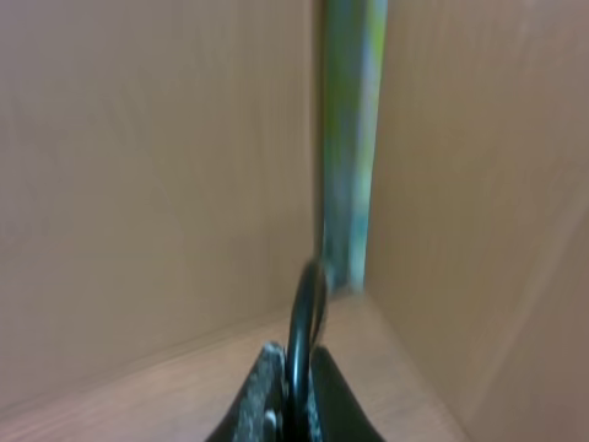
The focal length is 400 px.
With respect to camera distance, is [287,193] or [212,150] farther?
[287,193]

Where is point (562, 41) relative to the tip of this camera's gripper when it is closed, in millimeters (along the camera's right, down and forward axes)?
(139, -129, 108)

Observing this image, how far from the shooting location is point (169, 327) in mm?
466

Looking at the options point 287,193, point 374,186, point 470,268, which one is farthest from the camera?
point 374,186

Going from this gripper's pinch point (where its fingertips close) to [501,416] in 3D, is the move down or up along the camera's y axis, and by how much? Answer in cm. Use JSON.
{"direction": "down", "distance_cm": 14.3}

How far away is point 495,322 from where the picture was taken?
0.330 meters

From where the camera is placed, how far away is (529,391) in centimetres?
31.2

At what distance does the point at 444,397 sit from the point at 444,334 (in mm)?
87

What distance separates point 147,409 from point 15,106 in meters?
0.354

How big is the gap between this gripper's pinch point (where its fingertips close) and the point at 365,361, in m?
0.440

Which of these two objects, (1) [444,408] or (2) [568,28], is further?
(1) [444,408]

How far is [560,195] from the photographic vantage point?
0.770 feet

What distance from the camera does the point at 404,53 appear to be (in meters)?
0.323

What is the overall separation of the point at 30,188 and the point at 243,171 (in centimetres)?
17.3

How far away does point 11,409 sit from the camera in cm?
45.2

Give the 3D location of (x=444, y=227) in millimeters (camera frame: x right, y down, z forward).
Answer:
(137, 6, 357)

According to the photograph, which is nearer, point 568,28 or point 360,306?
point 568,28

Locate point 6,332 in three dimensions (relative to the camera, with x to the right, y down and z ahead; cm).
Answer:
(-27.9, 10.8, 39.1)

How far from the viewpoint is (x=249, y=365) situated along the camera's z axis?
506 millimetres

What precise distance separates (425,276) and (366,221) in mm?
103

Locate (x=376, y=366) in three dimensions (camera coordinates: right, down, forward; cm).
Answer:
(10.3, 18.2, 49.6)

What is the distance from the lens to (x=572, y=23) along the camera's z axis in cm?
19.6

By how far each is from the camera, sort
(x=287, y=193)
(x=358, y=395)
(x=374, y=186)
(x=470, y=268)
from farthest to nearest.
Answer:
(x=358, y=395), (x=374, y=186), (x=287, y=193), (x=470, y=268)

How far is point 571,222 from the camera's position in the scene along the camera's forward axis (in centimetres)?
23.4

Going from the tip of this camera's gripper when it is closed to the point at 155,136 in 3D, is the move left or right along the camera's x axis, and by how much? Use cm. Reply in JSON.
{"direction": "left", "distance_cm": 11.6}

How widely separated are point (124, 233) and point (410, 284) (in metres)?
0.303

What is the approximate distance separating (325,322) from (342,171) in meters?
0.226
